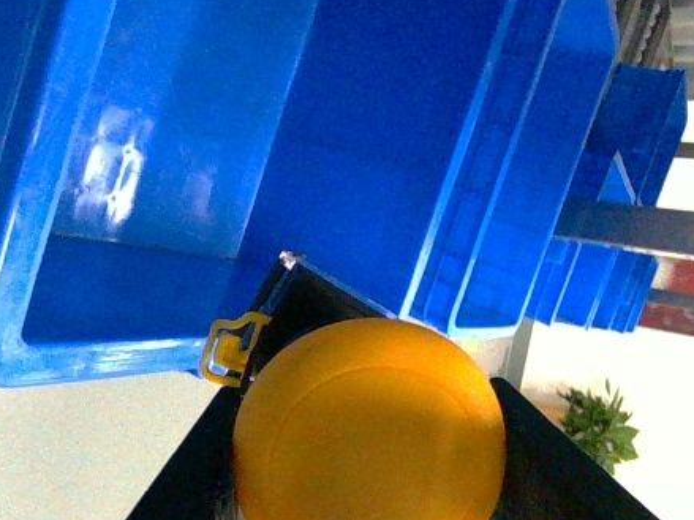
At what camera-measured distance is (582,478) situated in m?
0.07

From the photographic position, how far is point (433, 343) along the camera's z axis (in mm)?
83

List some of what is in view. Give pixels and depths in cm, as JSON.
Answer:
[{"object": "yellow button", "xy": [367, 455], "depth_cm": 8.0}]

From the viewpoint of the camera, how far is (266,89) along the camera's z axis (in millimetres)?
502

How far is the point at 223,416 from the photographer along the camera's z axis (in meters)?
0.08

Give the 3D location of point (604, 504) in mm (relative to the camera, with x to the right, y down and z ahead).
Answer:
(27, 26, 69)

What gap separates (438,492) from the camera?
0.08 metres

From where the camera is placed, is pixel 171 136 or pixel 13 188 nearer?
pixel 13 188

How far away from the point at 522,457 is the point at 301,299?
4.3cm

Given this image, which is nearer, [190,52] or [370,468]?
[370,468]

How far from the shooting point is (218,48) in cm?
45.1

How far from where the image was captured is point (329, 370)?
79 millimetres

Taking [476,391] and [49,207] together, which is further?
[49,207]

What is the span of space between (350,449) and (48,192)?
5.38 inches

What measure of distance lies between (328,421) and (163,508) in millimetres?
23

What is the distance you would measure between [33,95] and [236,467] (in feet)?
0.44

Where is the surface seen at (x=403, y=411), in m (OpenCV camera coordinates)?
(0.007, 0.019, 0.080)

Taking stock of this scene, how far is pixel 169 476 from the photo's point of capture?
7.1cm
